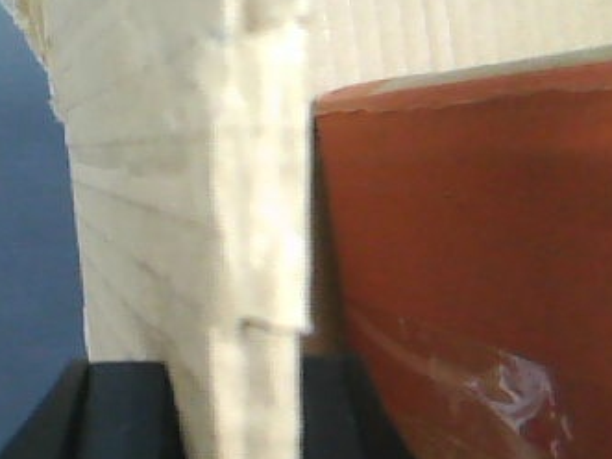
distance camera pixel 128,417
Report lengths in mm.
Roughly 94 millimetres from the viewpoint.
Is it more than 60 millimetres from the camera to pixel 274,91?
yep
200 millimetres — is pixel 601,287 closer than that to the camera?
yep
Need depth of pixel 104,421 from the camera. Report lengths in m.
Maybe 0.094 metres.
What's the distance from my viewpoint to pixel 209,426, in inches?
Looks like 3.4 inches.
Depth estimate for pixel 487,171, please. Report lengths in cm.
Depth: 15.1 centimetres.
